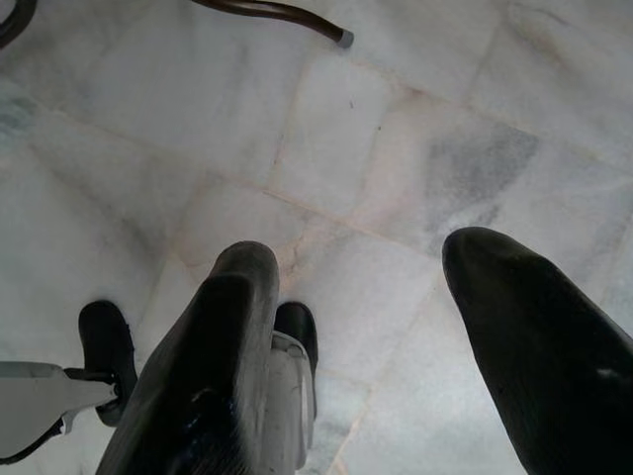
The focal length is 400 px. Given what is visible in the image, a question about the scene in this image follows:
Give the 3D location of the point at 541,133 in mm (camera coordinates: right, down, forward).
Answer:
(366, -166, 650)

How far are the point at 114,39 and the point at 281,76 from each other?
293 millimetres

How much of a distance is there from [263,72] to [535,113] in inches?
17.85

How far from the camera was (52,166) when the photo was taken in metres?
0.65

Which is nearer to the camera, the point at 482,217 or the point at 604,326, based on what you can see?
the point at 604,326

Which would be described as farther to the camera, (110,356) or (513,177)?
(513,177)

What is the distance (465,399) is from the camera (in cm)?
62.6

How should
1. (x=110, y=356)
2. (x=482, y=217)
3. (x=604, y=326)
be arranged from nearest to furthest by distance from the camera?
(x=604, y=326)
(x=110, y=356)
(x=482, y=217)

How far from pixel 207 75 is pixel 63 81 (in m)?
0.24

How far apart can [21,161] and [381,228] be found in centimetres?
60.4

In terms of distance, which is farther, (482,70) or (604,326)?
(482,70)

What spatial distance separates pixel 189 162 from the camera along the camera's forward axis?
25.61 inches

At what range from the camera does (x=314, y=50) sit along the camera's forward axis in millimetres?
659

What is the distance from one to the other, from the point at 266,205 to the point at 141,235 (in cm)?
20.8

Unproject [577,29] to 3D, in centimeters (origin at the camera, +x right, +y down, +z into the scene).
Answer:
(43.2, -34.2, 66.0)

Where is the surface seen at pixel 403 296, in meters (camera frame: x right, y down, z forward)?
(0.135, 0.098, 0.634)

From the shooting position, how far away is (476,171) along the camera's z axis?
64.6 cm

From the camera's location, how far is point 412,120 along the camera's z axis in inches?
25.64

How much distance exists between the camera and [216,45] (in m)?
0.66

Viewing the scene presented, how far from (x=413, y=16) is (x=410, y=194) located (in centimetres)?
30.1

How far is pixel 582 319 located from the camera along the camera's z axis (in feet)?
0.21

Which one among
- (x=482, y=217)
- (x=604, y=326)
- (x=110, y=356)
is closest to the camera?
(x=604, y=326)

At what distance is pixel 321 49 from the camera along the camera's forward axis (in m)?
0.66
